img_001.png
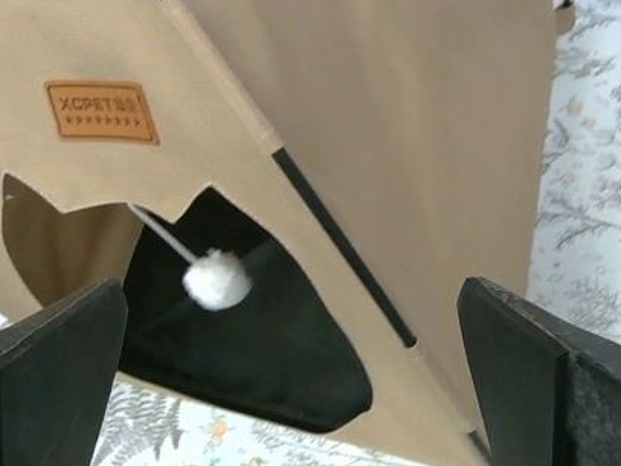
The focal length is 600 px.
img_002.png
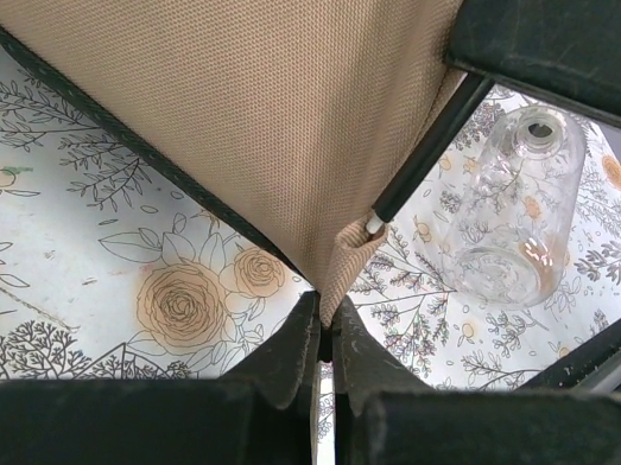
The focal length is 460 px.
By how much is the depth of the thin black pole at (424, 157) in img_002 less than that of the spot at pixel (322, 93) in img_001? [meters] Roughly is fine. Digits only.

0.17

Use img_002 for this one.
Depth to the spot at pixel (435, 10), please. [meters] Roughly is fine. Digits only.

0.10

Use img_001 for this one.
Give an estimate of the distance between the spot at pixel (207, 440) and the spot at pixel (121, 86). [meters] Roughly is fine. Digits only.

0.32

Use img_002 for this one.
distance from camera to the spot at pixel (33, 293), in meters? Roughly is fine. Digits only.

0.18

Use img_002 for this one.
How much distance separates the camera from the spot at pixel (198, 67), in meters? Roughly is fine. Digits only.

0.12

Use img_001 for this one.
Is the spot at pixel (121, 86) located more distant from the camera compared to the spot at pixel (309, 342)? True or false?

False

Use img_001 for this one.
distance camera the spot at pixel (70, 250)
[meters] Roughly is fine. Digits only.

0.49

